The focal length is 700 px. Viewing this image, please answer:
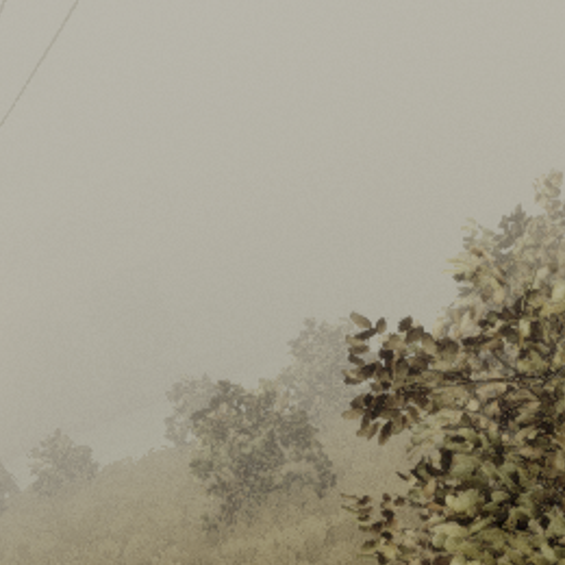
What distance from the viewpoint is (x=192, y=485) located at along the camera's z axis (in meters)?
15.7

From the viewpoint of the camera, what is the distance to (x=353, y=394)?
19.5m

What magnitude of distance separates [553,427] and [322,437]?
42.3ft

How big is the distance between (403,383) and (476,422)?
1515mm

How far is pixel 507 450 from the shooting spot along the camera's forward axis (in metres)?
5.15

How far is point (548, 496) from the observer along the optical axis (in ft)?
13.8

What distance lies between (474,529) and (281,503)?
28.6ft

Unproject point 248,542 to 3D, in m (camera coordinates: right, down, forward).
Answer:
(-0.59, 3.90, 10.37)

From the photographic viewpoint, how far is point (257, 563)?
8.73m

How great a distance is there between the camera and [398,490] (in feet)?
33.9

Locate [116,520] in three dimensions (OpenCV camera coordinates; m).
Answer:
(-3.58, 5.10, 14.17)

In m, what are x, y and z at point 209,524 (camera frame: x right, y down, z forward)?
(-1.33, 4.19, 11.79)

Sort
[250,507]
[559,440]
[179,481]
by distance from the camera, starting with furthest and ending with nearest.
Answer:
[179,481] → [250,507] → [559,440]

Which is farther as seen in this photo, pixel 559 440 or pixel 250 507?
pixel 250 507

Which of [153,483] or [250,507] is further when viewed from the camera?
[153,483]

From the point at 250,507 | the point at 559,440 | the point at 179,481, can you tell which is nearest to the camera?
the point at 559,440

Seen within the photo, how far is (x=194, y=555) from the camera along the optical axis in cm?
1041

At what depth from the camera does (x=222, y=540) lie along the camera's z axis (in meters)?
11.7

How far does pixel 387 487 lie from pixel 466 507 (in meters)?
7.46

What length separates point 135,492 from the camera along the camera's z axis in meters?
16.9
